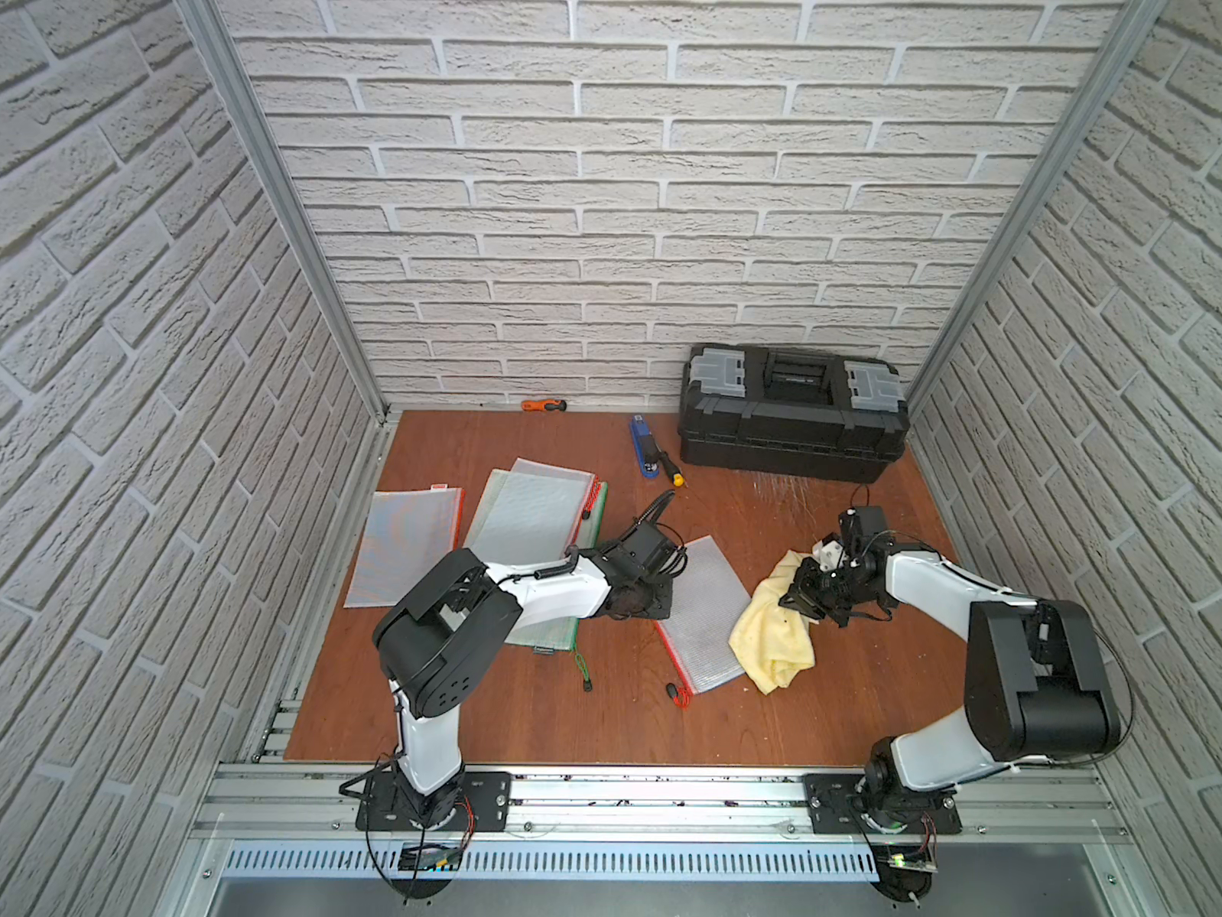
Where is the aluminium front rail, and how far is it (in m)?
(1070, 804), 0.769 m
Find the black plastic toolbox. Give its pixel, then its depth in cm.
(745, 407), 100.3 cm
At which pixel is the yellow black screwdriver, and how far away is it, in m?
(677, 476), 1.093 m
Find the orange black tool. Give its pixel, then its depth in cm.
(526, 405), 123.7 cm
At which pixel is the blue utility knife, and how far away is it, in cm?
(646, 445), 115.8 cm
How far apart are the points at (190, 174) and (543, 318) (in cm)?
56.2
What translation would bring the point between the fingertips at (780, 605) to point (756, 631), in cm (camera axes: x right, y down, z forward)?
-4.3, 3.9, -1.5
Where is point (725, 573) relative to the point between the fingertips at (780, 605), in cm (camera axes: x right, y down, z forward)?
-7.9, -4.1, 6.7
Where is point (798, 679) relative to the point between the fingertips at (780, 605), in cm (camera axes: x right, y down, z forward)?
1.3, 10.2, -5.5
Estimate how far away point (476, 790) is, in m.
0.760
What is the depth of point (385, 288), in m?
1.044
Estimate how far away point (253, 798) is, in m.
0.767
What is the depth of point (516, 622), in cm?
50.0
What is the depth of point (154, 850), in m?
0.676
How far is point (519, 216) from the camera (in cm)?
93.6
